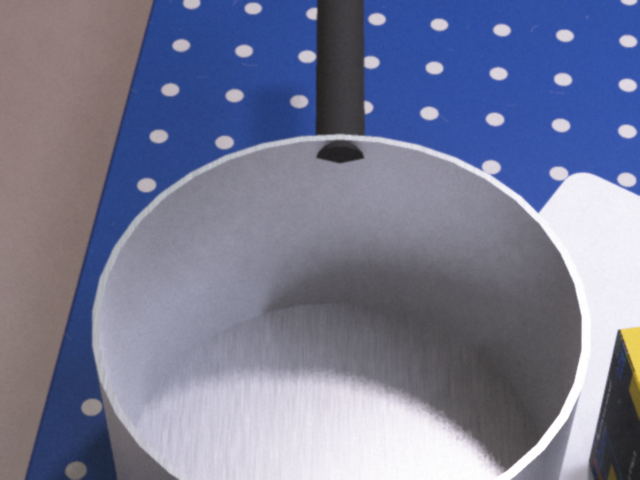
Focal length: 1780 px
- the surface at (99, 12) camera depth: 2.279 m
- the surface at (149, 282) depth: 0.779 m
- closer to camera (the surface at (534, 320) vs the surface at (372, 124)): the surface at (534, 320)
- distance camera to the surface at (125, 224): 0.900 m
